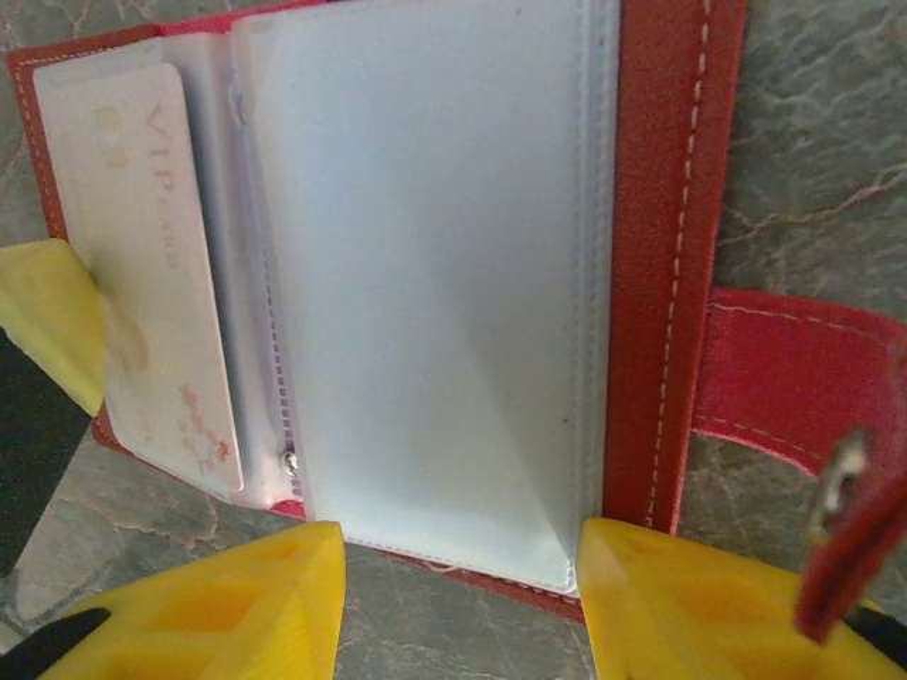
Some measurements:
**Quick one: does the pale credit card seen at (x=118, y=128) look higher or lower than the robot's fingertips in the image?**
Higher

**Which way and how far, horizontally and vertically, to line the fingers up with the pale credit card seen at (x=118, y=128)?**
Left by 6.9 cm, up by 6.2 cm

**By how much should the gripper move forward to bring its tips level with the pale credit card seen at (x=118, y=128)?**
4.9 cm

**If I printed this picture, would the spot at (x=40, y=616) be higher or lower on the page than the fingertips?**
Lower

